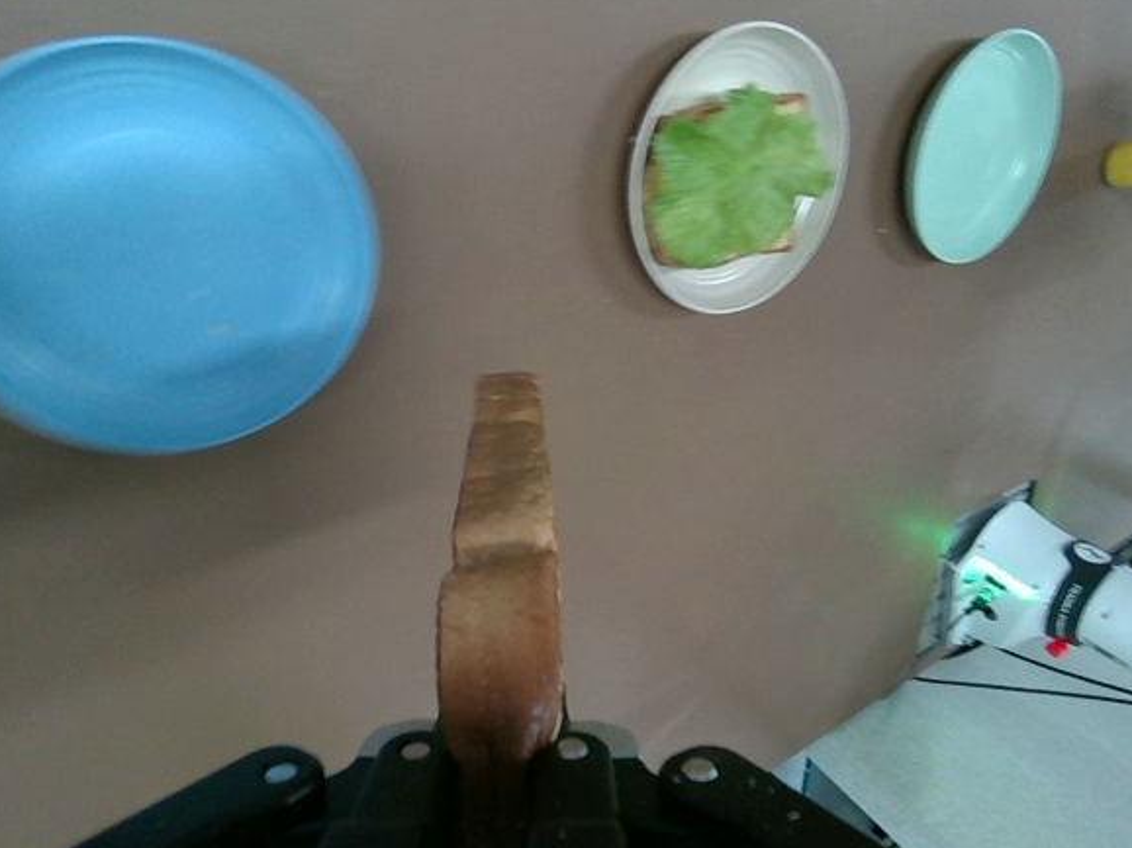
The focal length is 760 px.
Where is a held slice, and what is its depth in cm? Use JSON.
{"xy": [506, 600], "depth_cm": 12.7}
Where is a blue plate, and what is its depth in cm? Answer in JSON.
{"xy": [132, 247], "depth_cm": 36.9}
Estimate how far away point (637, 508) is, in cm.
63.8
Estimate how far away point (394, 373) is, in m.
0.476
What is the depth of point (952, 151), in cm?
67.2
